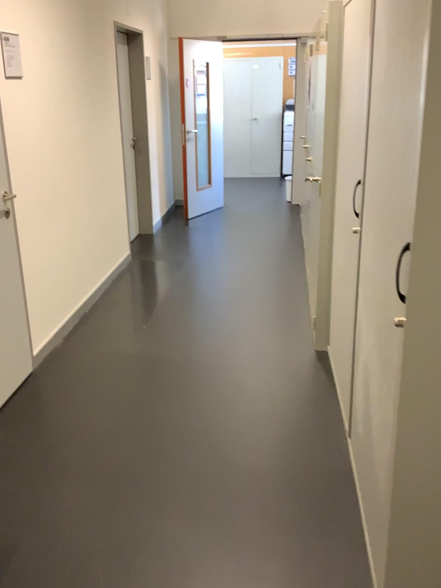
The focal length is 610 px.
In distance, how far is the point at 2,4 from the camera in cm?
303

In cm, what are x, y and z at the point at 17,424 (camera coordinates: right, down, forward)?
(-97, 62, 289)

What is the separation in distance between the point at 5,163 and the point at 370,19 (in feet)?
6.09

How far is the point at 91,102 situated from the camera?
4.49m

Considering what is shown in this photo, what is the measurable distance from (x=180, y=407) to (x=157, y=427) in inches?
8.4

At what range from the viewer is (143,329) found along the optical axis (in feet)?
13.1

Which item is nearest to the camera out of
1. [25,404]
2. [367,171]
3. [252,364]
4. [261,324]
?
[367,171]

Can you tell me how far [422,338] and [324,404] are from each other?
161cm

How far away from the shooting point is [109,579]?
198 cm

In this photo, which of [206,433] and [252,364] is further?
[252,364]

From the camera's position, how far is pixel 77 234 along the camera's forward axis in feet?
14.1

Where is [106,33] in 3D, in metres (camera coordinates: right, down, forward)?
(-0.89, -2.03, 4.77)

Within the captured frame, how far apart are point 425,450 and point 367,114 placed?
123 centimetres

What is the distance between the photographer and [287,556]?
208 cm

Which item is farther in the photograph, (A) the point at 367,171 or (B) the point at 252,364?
(B) the point at 252,364

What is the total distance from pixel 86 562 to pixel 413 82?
1776 millimetres

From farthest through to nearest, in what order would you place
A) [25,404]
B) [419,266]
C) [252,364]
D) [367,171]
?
[252,364]
[25,404]
[367,171]
[419,266]

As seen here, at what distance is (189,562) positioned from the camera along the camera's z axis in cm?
205

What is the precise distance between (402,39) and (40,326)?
2783 millimetres

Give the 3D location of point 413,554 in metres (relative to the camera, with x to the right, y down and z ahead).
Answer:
(0.54, 0.73, 1.71)

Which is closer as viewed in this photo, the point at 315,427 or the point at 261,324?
the point at 315,427

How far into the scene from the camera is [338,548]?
2119 mm

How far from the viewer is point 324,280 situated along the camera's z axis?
372 cm
